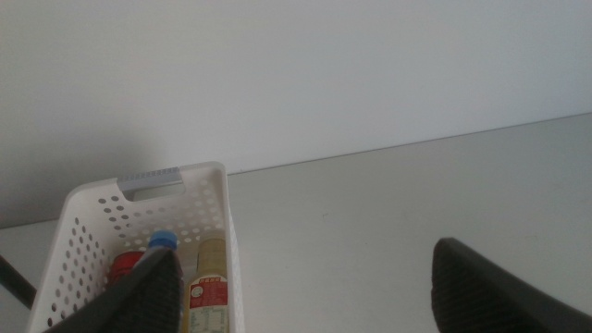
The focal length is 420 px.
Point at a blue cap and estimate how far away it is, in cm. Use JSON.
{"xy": [163, 239], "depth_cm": 51.8}
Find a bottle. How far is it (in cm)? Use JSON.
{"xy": [206, 290], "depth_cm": 46.5}
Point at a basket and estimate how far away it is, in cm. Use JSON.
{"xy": [107, 225], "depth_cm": 53.0}
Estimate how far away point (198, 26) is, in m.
0.50
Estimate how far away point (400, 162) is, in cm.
66.7
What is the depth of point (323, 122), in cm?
63.6
